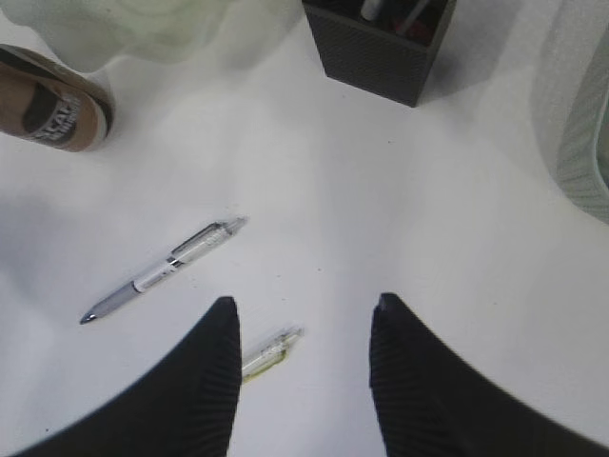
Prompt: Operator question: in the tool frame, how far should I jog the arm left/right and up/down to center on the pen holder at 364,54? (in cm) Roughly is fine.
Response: right 4 cm; up 4 cm

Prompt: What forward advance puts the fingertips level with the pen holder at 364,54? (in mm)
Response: 188 mm

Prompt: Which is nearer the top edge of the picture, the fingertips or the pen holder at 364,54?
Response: the pen holder at 364,54

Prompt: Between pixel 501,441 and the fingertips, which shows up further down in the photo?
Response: pixel 501,441

